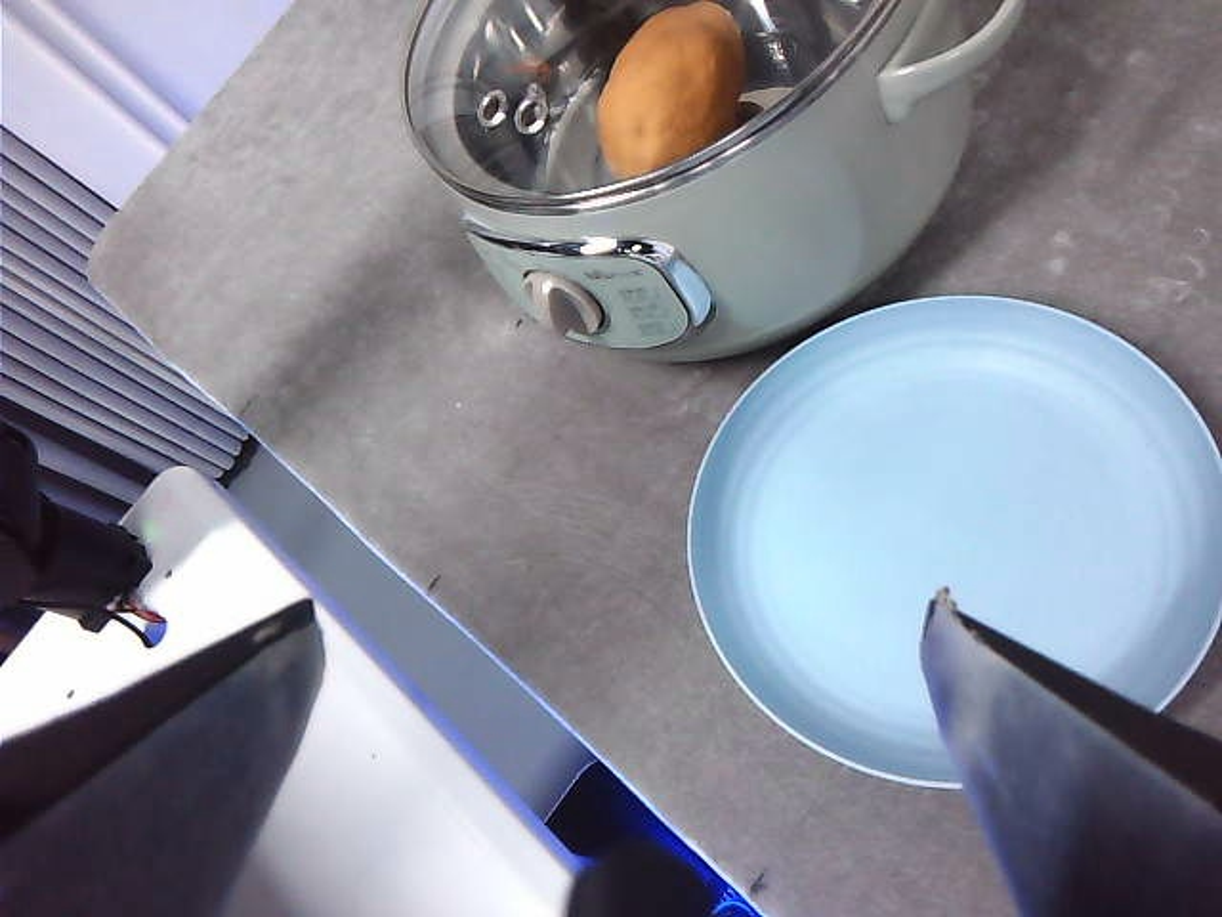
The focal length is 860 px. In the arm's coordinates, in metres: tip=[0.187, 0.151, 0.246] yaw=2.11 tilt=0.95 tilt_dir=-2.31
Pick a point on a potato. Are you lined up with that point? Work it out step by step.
Potato: at (669, 86)
Where the gripper would land if lowered straight down: (851, 824)
Offset right in the picture ≈ -0.029 m
Offset up in the picture ≈ 0.291 m
Picture right, in the arm's axes = (cos(yaw), sin(yaw)) = (cos(2.11), sin(2.11)) = (-0.513, 0.858)
Picture up, in the arm's axes = (-sin(yaw), cos(yaw)) = (-0.858, -0.513)
Move = offset right × picture right + offset up × picture up = -0.029 × (-0.513, 0.858) + 0.291 × (-0.858, -0.513) = (-0.235, -0.174) m
Target = tip + move = (0.187, 0.151) + (-0.235, -0.174) = (-0.048, -0.023) m
Length of the move = √((-0.235)² + (-0.174)²) = 0.292 m
Lined up (within 0.02 m)? 0.292 ≥ 0.02, so no
